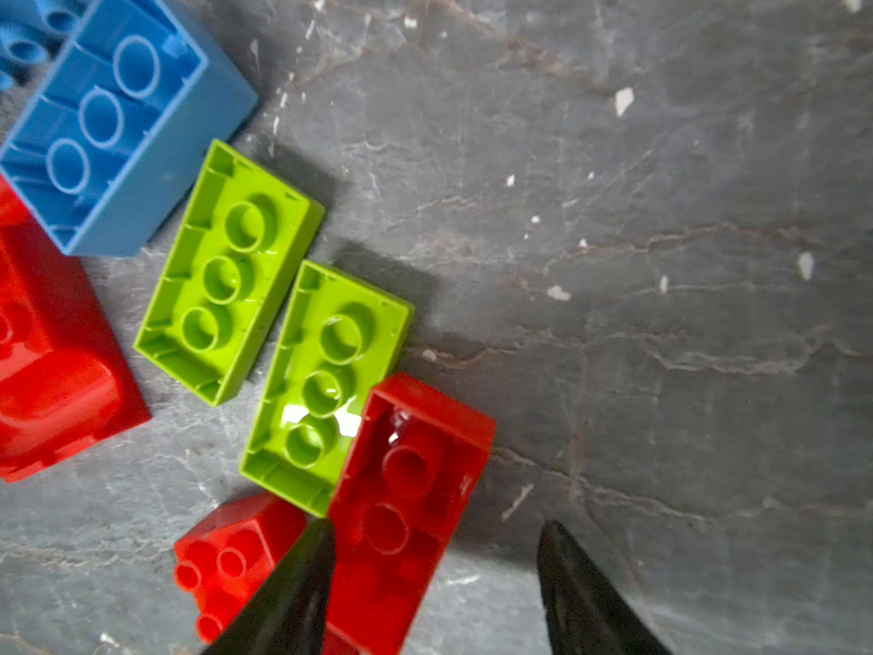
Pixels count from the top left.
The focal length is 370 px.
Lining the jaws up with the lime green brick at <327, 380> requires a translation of 3.1cm to the left and 2.7cm up.
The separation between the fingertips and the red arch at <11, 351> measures 13.8cm.
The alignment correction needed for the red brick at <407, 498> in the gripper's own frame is 0.6cm to the left and 1.1cm up.
